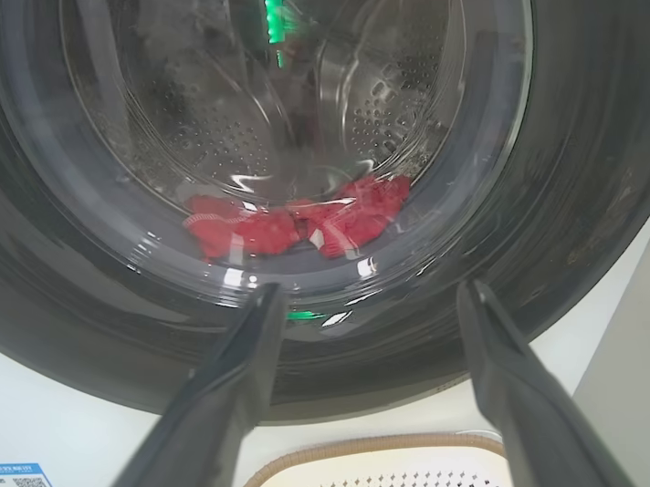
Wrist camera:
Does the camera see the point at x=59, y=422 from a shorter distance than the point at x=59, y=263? No.
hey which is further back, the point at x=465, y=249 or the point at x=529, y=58 The point at x=465, y=249.
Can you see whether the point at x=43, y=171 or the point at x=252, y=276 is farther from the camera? The point at x=252, y=276.
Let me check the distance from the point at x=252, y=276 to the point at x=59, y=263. 0.125m.
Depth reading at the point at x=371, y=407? 0.338m.
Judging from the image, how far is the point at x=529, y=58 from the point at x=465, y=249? 0.132m.
